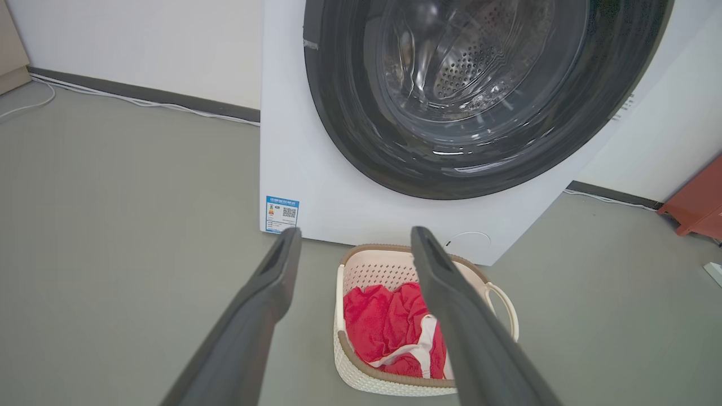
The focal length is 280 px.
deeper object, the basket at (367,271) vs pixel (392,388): the basket at (367,271)
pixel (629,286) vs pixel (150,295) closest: pixel (150,295)
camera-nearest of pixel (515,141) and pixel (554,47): pixel (554,47)
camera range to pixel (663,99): 106.1 centimeters
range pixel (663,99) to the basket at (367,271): 144.1 centimeters
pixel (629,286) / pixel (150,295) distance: 137.9 centimeters
